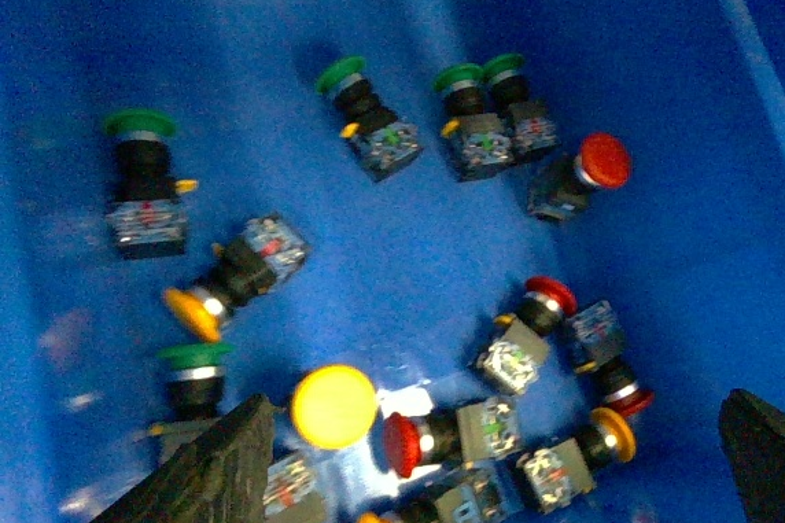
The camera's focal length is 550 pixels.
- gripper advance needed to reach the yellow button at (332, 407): 12.3 cm.
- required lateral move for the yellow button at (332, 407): Left.
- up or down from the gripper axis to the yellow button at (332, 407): Down.
